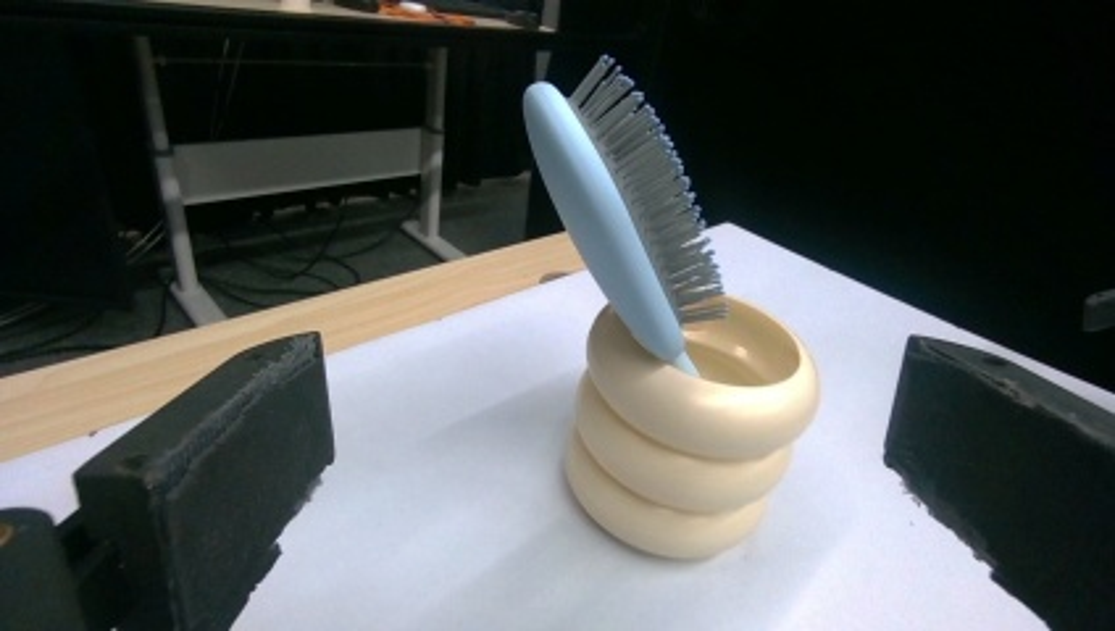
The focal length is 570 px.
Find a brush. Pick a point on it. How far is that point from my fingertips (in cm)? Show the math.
Where the fingertips would meet: at (606, 353), depth ~ 11.4 cm
Brush: at (606, 156), depth ~ 17.2 cm
Ahead = object depth - fingertip depth = 17.2 - 11.4 = 5.8 cm
Right of the fingertips ~ 0.5 cm
Down from the fingertips ~ -5.5 cm
Total distance = sqrt(ahead**2 + right**2 + down**2) = sqrt(5.8**2 + 0.5**2 + (-5.5)**2) = 8.0 cm
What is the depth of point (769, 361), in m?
0.274
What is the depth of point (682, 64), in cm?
143.4
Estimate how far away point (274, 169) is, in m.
1.514
